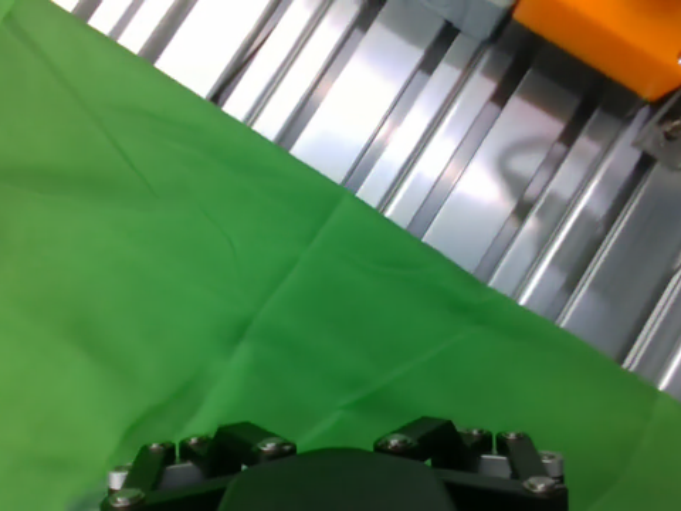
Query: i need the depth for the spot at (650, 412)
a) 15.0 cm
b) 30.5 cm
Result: b) 30.5 cm
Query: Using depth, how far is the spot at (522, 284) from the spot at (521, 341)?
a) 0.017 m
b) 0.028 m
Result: b) 0.028 m
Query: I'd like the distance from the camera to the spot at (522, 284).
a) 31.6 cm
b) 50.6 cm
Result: a) 31.6 cm
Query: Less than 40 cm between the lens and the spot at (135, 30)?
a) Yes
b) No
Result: a) Yes
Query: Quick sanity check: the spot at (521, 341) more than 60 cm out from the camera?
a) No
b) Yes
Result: a) No
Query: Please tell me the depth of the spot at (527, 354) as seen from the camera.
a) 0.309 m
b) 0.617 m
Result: a) 0.309 m
